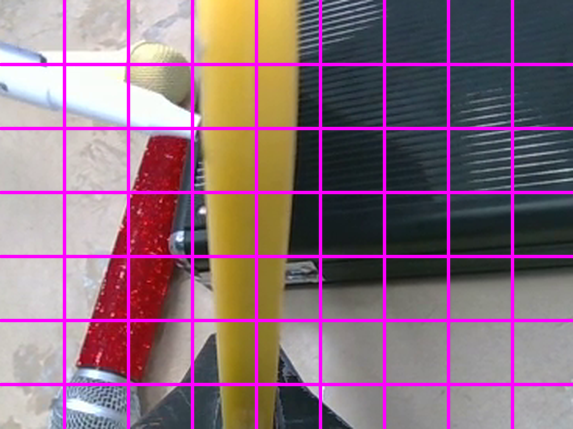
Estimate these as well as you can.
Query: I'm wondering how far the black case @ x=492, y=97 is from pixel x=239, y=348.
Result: around 26 centimeters
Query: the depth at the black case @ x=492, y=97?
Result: around 30 centimeters
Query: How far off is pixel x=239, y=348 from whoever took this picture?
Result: around 7 centimeters
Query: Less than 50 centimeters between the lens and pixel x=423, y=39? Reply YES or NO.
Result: YES
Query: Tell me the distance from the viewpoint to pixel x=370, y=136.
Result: around 31 centimeters
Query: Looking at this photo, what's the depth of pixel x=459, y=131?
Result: around 30 centimeters
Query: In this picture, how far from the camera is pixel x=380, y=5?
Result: around 36 centimeters
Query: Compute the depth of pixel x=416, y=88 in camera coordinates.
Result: around 32 centimeters
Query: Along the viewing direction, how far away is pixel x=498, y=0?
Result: around 33 centimeters
